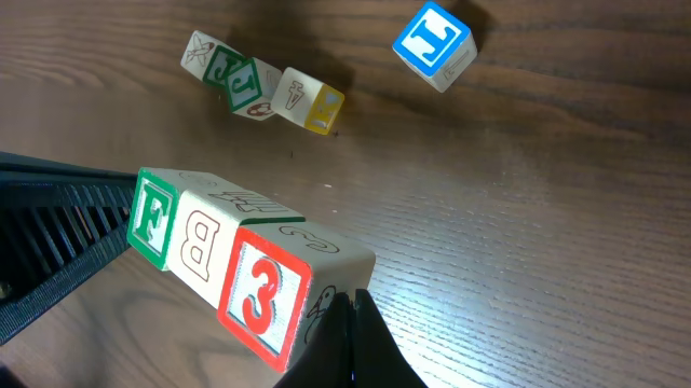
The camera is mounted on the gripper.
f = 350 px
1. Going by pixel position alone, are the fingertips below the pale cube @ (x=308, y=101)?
yes
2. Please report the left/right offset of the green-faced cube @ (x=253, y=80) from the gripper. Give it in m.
left 0.060 m
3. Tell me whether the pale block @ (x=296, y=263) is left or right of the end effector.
left
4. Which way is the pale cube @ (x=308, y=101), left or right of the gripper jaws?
left
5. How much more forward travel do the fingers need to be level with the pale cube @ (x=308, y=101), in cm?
approx. 14.2 cm
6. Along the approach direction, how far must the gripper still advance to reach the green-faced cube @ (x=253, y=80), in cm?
approx. 16.9 cm
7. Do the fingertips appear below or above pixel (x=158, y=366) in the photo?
above
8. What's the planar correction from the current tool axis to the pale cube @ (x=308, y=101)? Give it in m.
left 0.021 m, up 0.033 m
